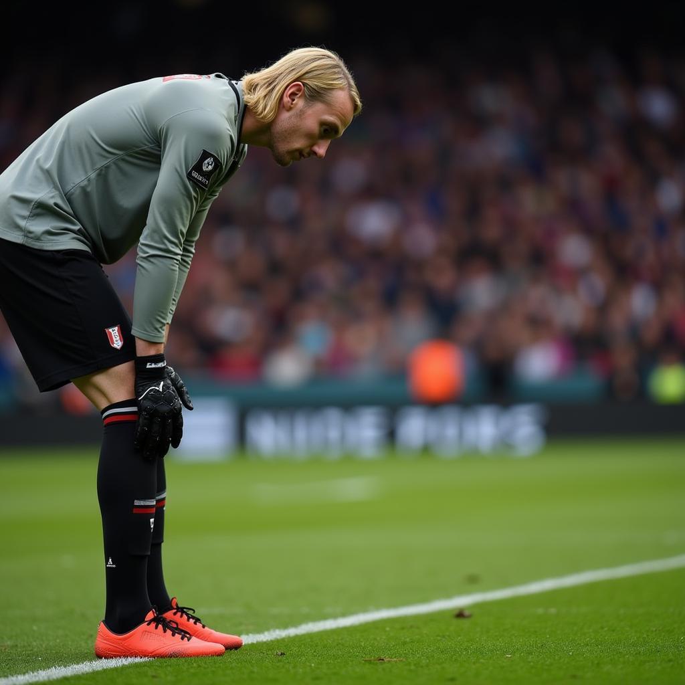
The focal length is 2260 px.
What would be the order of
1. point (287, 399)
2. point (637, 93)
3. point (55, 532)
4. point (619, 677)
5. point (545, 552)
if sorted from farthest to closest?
point (637, 93), point (287, 399), point (55, 532), point (545, 552), point (619, 677)

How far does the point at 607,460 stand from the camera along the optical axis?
2881 cm

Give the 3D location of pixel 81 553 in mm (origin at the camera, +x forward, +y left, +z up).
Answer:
(14992, 1736, -1402)

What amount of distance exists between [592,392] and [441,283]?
392cm

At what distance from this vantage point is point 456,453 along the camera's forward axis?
3225cm

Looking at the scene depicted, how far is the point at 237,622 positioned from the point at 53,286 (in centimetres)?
252

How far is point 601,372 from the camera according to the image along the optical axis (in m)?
33.8

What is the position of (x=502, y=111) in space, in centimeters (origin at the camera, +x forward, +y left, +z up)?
(4303, -306, 441)

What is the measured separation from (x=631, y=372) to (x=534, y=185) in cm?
795

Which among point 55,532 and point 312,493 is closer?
point 55,532

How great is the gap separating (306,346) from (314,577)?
22.7 meters

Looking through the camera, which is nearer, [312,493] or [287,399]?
[312,493]

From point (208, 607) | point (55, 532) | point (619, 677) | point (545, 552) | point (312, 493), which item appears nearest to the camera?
point (619, 677)

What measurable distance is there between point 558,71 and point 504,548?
99.2 ft

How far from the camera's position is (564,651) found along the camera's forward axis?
25.5 feet

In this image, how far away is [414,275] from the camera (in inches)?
1475

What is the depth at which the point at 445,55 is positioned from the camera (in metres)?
45.5

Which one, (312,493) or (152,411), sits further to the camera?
(312,493)

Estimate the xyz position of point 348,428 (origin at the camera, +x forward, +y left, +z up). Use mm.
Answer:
(32312, -91, -1231)

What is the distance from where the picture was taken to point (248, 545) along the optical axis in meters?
15.6

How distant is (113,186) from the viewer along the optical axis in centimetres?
754

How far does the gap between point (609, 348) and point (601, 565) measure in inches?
850

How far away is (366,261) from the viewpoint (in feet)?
126
